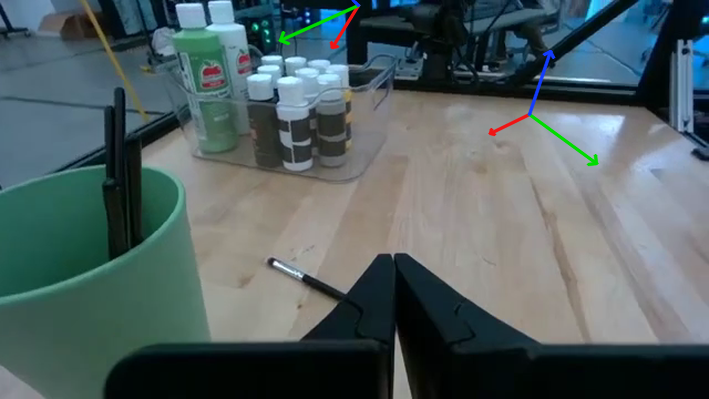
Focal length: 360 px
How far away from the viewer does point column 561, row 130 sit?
51.5 cm.
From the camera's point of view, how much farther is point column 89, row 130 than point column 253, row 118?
217.8 cm.
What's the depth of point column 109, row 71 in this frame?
389.1 cm.
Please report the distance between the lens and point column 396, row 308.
8.1 cm.
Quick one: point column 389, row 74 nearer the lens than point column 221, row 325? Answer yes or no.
No.
